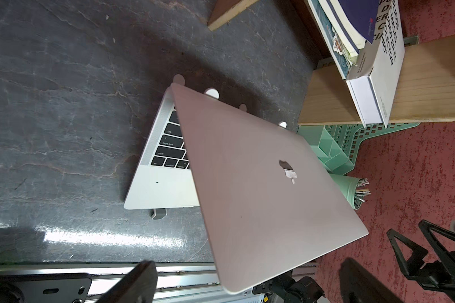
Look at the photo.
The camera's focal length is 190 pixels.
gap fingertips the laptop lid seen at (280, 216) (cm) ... 10.3
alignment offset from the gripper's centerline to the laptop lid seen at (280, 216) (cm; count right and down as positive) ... 3.4, 4.7
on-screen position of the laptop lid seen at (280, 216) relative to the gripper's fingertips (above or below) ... above
